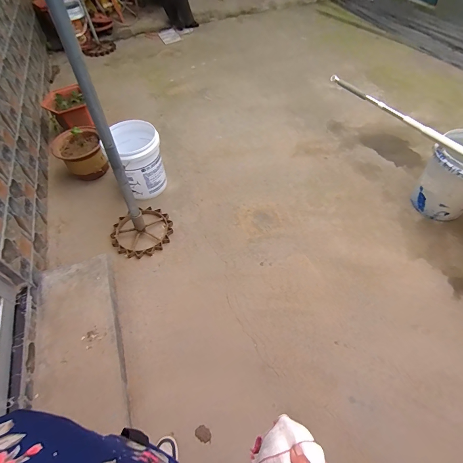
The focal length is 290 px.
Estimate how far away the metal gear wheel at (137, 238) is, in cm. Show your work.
Edges: (110, 233), (173, 233)
Actual span ≈ 32.7 cm
Span in pixels = 173 - 110 = 63 px
Distance = focal length · actual span / span in pixels = 290 · 32.7 / 63 = 150.5 cm
